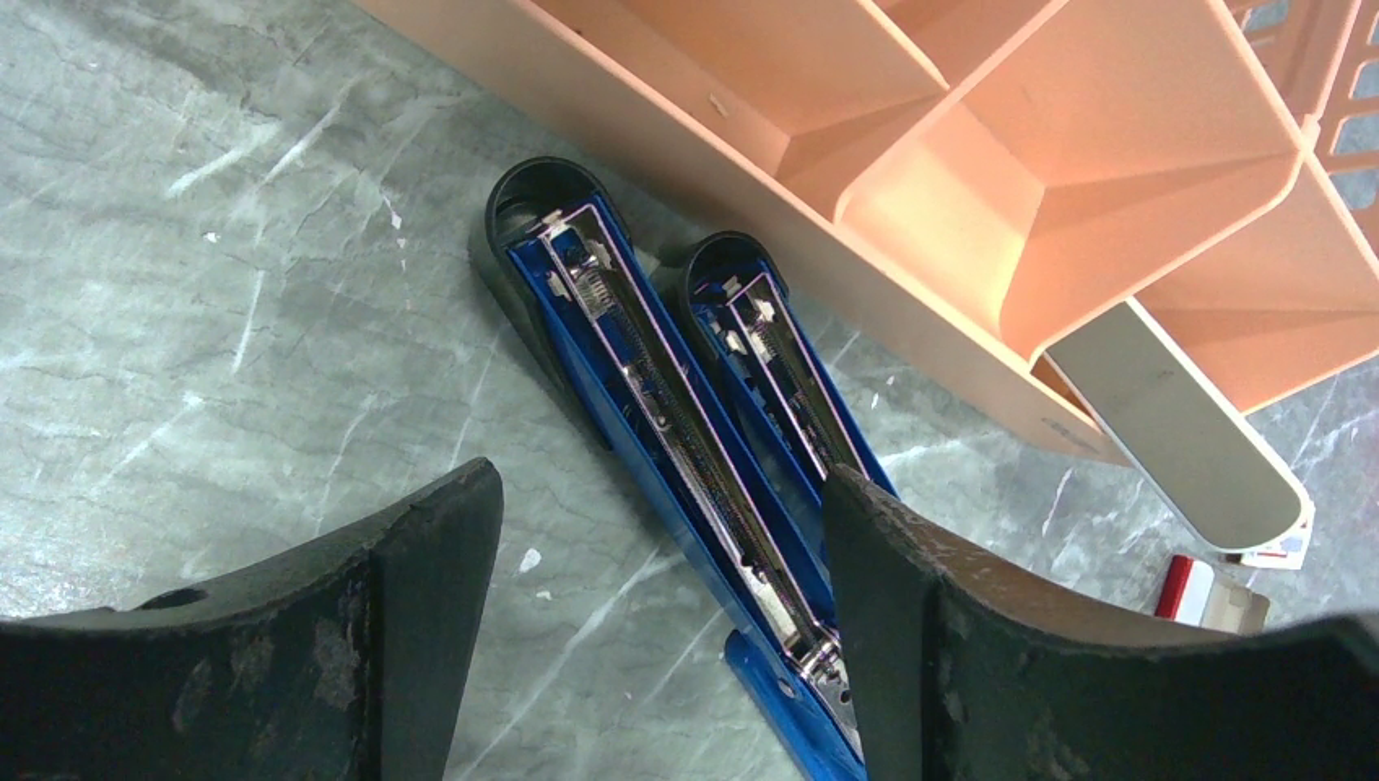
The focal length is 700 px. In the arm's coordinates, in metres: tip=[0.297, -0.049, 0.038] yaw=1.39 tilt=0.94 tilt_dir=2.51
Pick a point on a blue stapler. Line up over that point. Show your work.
Blue stapler: at (706, 394)
Where the gripper would land: (623, 464)
Offset right in the picture ≈ 0.017 m
Offset up in the picture ≈ 0.016 m
Picture right, in the arm's axes = (cos(yaw), sin(yaw)) = (cos(1.39), sin(1.39)) = (0.180, 0.984)
Picture up, in the arm's axes = (-sin(yaw), cos(yaw)) = (-0.984, 0.180)
Move = offset right × picture right + offset up × picture up = 0.017 × (0.180, 0.984) + 0.016 × (-0.984, 0.180) = (-0.013, 0.020) m
Target = tip + move = (0.297, -0.049) + (-0.013, 0.020) = (0.284, -0.029) m
Distance to move = √((-0.013)² + 0.020²) = 0.024 m
Lined up to begin with (within 0.02 m)? 0.024 ≥ 0.02, so no
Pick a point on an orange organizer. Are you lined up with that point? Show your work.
Orange organizer: at (992, 161)
Where the gripper would land: (623, 464)
Offset right in the picture ≈ 0.106 m
Offset up in the picture ≈ 0.079 m
Picture right, in the arm's axes = (cos(yaw), sin(yaw)) = (cos(1.39), sin(1.39)) = (0.180, 0.984)
Picture up, in the arm's axes = (-sin(yaw), cos(yaw)) = (-0.984, 0.180)
Move = offset right × picture right + offset up × picture up = 0.106 × (0.180, 0.984) + 0.079 × (-0.984, 0.180) = (-0.059, 0.119) m
Target = tip + move = (0.297, -0.049) + (-0.059, 0.119) = (0.238, 0.070) m
Distance to move = √((-0.059)² + 0.119²) = 0.133 m
Lined up (within 0.02 m)? 0.133 ≥ 0.02, so no
